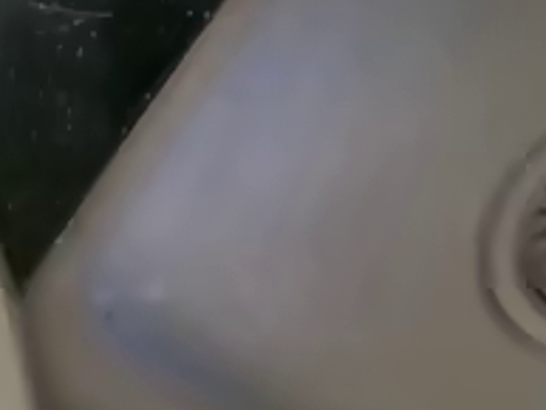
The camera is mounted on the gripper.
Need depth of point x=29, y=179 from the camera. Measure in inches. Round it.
Point x=29, y=179 sits 6 in from the camera.
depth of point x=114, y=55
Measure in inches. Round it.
Point x=114, y=55 has a depth from the camera of 5 in.
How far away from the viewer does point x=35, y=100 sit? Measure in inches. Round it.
Point x=35, y=100 is at a depth of 5 in.
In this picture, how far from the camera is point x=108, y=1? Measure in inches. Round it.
The depth of point x=108, y=1 is 5 in.
